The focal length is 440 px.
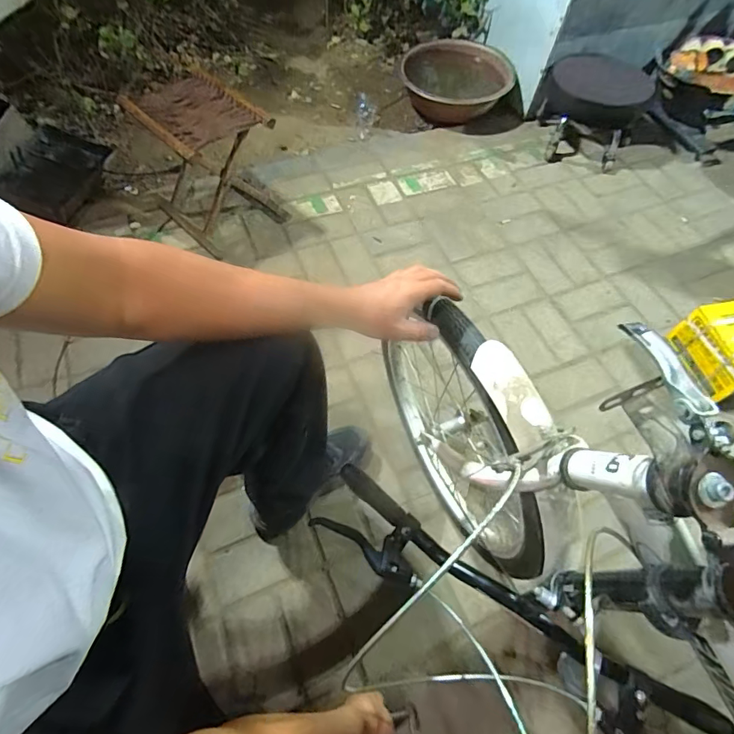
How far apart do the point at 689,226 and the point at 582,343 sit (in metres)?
0.57

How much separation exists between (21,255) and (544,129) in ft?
5.46

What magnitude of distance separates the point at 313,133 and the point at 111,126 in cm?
66.2

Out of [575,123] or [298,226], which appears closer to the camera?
[298,226]

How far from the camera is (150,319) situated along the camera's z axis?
401mm

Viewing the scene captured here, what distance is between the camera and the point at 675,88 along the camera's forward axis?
4.667ft

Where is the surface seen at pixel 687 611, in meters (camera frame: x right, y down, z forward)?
(0.216, 0.164, 0.298)

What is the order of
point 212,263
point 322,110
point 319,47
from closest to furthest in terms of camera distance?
point 212,263 < point 322,110 < point 319,47

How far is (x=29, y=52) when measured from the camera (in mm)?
1242

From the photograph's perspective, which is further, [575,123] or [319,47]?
[319,47]

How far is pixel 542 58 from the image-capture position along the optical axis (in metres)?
1.40

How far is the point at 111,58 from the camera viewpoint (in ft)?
4.87

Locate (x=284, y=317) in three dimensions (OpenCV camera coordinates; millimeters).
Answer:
(-85, -50, 455)

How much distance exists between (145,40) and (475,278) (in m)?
1.34

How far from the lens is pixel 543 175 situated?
1398 mm

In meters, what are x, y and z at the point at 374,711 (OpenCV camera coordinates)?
(0.009, 0.398, 0.513)

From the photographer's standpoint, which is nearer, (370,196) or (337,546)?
(337,546)

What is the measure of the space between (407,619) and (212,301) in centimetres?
66.2

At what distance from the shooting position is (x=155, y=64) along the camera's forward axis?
1.55 metres

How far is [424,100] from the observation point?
144.4cm

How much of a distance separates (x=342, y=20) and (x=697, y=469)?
2.13 m

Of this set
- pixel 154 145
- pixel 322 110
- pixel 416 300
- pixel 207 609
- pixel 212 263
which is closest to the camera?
pixel 212 263

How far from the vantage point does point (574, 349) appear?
109.7cm
